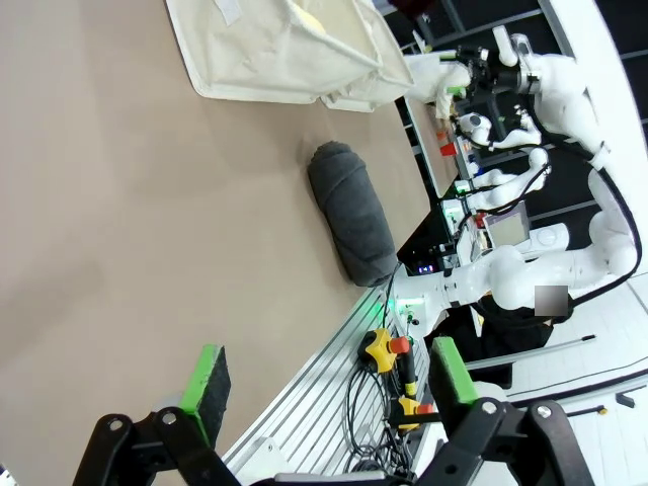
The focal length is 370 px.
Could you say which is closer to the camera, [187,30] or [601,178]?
[187,30]

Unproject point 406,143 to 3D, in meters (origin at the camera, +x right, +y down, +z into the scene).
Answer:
(0.255, -0.324, 1.079)

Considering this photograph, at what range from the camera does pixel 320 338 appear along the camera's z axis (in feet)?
1.429

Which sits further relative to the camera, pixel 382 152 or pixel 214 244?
pixel 382 152

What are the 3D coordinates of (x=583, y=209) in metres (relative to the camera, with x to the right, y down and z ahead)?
(3.320, -0.505, 3.854)

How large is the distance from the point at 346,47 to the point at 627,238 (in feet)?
2.490

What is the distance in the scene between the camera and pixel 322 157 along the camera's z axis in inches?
18.99

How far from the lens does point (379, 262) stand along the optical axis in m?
0.499

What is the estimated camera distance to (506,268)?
874mm

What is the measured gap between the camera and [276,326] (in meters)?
0.375

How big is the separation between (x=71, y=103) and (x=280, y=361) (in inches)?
12.17

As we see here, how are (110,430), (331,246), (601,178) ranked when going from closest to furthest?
(110,430), (331,246), (601,178)

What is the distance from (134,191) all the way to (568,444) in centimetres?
30.3

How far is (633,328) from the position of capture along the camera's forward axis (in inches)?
109.61

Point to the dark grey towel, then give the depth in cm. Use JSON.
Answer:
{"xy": [353, 208], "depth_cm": 48.9}

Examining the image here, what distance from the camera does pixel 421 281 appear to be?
1.038 meters

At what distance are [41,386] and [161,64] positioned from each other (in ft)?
0.998

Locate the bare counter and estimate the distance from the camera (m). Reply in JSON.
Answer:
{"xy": [120, 224], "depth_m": 0.247}

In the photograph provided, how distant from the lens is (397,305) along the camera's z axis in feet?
3.371
